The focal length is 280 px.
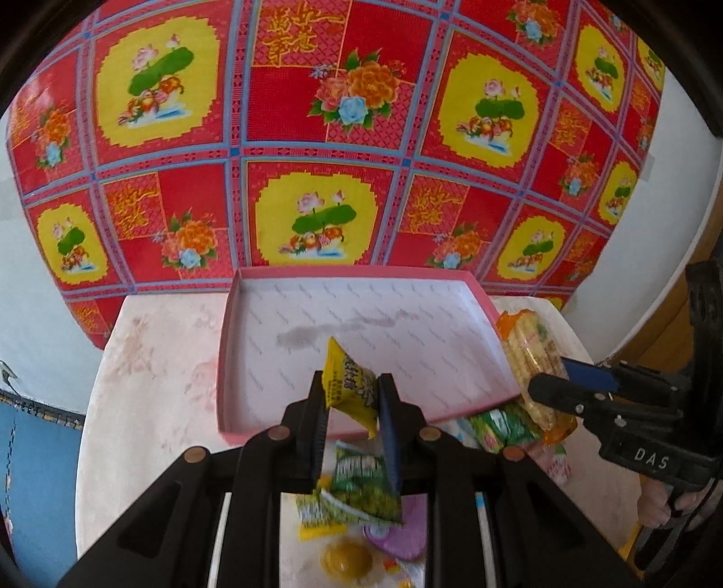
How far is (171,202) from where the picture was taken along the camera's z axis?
198 millimetres

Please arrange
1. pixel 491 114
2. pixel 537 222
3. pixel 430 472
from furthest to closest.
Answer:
pixel 537 222 → pixel 491 114 → pixel 430 472

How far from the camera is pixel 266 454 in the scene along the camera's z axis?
6.4 centimetres

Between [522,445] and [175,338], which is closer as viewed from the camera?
[522,445]

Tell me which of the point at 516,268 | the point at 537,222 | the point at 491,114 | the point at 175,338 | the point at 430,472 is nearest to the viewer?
the point at 430,472

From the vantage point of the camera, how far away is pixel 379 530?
13.8 cm

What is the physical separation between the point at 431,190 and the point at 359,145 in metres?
0.09

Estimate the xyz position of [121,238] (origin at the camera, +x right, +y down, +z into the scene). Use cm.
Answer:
(-23.3, -7.1, 20.3)

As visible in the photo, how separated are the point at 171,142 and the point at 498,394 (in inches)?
15.03

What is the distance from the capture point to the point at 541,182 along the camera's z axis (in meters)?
0.24

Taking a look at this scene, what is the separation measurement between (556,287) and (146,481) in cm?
61.3

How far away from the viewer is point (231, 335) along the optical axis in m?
0.23

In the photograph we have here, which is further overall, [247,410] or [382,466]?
[247,410]

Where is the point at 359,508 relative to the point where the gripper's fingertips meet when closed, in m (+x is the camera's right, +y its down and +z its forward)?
(0.006, 0.087, 0.006)

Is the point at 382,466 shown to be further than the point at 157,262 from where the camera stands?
No

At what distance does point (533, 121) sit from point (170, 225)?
1.229ft

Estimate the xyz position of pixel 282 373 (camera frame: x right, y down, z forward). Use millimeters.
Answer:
(-58, 56, 228)

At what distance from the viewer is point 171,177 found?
18.1cm

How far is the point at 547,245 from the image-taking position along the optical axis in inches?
12.27

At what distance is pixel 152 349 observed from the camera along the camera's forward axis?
216 mm

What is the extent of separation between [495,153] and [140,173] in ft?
1.09

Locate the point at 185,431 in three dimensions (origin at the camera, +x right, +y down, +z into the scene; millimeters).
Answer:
(-130, 97, 175)

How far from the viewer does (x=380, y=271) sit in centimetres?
30.7

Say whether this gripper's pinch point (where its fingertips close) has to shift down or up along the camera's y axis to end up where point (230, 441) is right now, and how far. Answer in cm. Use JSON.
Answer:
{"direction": "down", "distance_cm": 5.9}

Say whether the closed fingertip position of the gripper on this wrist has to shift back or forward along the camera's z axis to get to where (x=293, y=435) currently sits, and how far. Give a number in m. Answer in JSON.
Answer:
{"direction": "back", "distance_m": 0.057}

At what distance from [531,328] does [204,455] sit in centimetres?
18.2

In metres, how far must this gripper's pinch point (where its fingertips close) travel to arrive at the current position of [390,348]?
0.14
